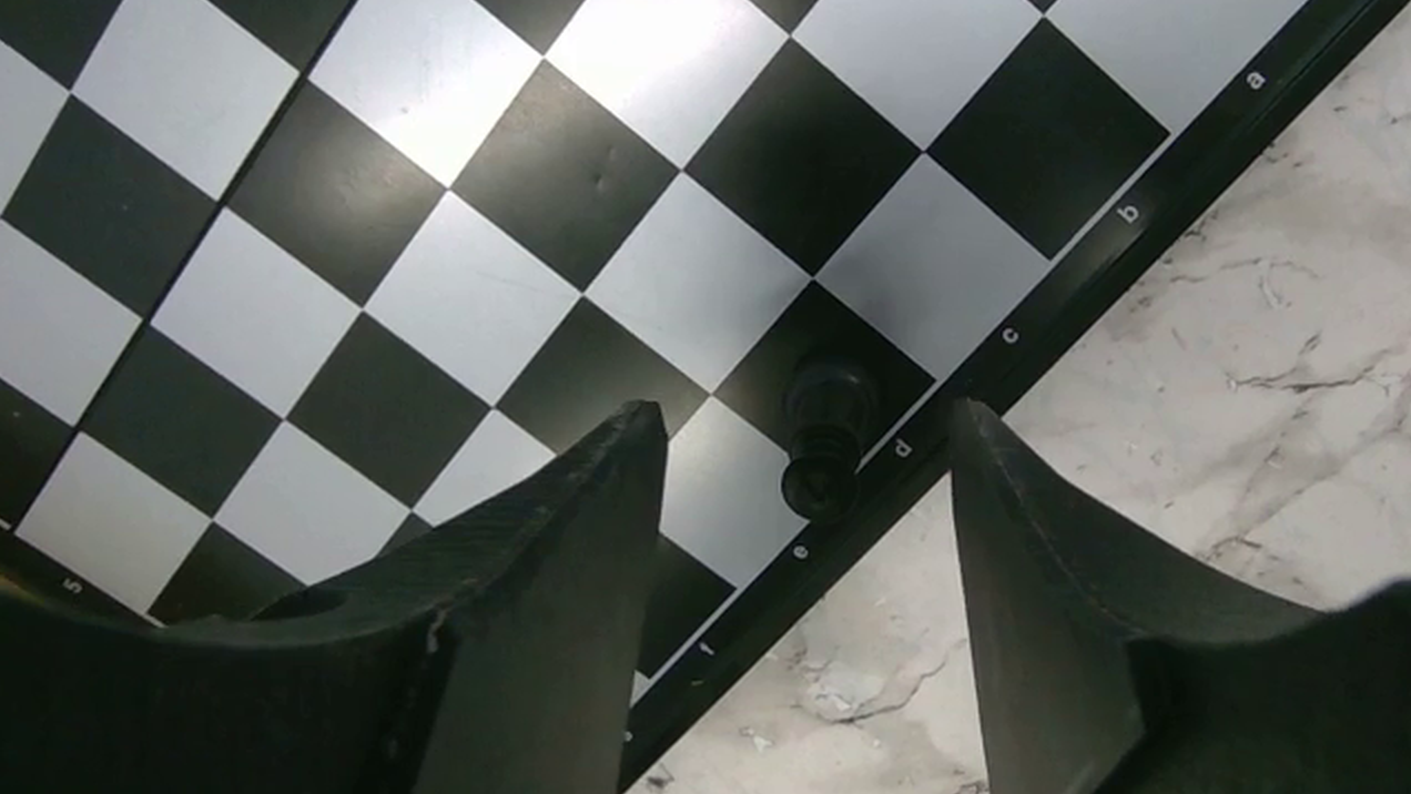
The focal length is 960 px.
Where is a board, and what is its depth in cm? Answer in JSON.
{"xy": [493, 94], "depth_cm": 17.5}
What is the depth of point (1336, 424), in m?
0.205
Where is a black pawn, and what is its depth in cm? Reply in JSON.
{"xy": [833, 387], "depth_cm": 18.1}
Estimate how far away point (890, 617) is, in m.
0.224
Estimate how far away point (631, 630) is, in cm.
12.5
